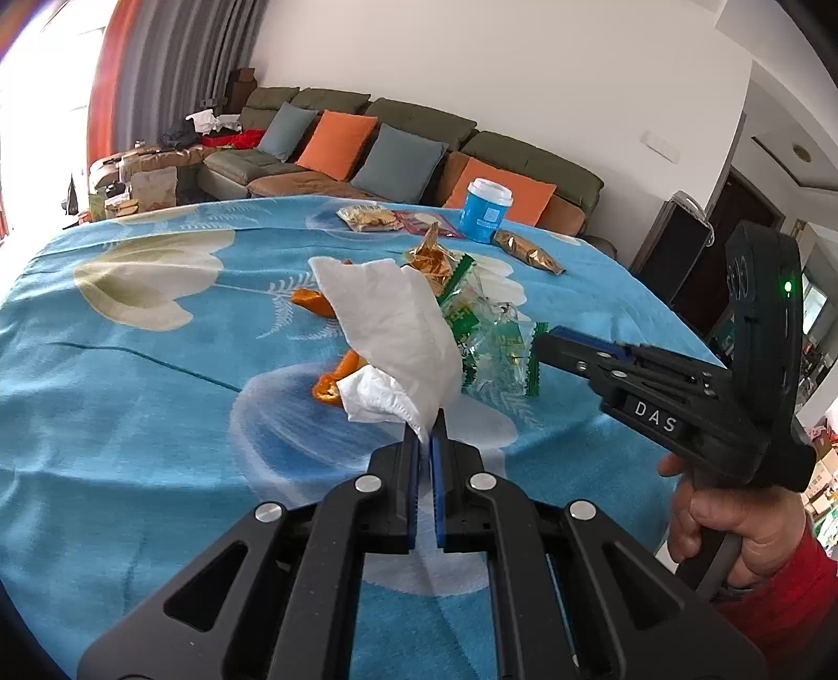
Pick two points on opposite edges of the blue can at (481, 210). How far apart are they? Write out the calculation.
Actual span: about 5.2 cm
Edge pixels: (464, 204), (503, 218)
Span in pixels = sqrt((503 - 464)^2 + (218 - 204)^2) = 41 px
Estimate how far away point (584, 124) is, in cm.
124.1
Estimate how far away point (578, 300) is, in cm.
35.6
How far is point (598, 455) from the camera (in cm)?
17.7
